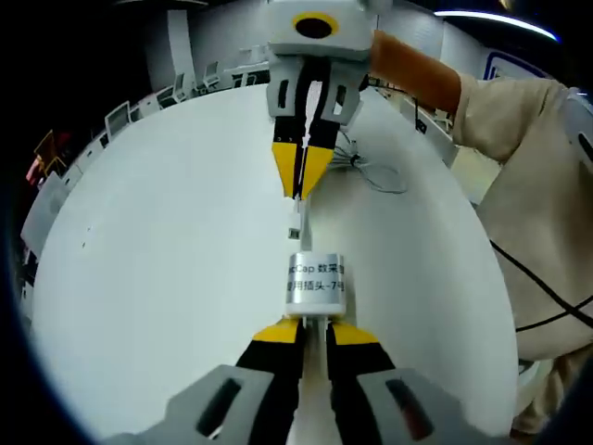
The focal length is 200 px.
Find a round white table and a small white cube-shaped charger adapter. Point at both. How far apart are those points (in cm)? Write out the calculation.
Round white table: pixel (157, 278), depth ≈ 14.3 cm
Small white cube-shaped charger adapter: pixel (314, 283), depth ≈ 10.6 cm
Gap in the image plane ≈ 15.2 cm
Depth gap = 14.3 - 10.6 = 3.7 cm
Total distance = √(gap in the image plane² + depth gap²) = √(15.2² + 3.7²) = 15.6 cm
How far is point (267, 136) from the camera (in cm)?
28.5
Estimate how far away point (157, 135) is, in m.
0.361
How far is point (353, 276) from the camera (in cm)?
15.0
